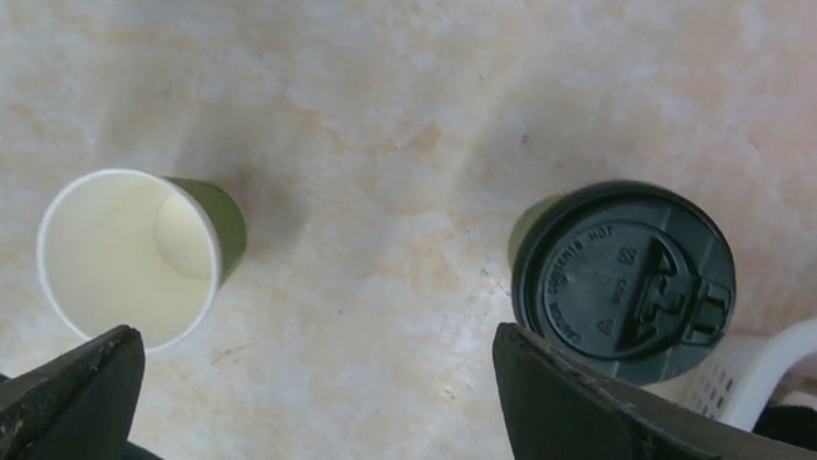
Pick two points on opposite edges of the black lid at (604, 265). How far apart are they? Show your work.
Real size ≈ 8.7 cm
Endpoints: (530, 228), (725, 326)
Size in pixels = √((725 - 530)² + (326 - 228)²) = 218 px
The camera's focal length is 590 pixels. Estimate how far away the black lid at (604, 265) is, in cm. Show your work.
Distance from the camera = focal length · real size / size in pixels = 590 · 8.7 / 218 = 23.5 cm
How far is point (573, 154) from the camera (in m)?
0.348
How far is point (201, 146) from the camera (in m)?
0.373
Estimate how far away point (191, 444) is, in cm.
41.2
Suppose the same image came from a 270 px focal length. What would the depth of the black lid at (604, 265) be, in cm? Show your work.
Distance from the camera = focal length · real size / size in pixels = 270 · 8.7 / 218 = 10.8 cm
